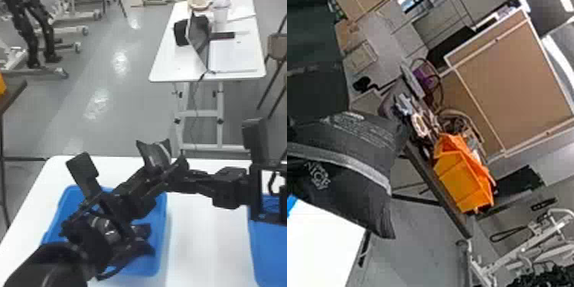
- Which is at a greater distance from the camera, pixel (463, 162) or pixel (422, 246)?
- Pixel (422, 246).
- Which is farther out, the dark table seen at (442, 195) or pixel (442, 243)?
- Pixel (442, 243).
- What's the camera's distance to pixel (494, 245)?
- Approximately 4.43 m.
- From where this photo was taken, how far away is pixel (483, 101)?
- Approximately 3.69 m.
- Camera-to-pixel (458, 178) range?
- Approximately 1.38 m.
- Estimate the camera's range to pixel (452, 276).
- Approximately 2.80 m.
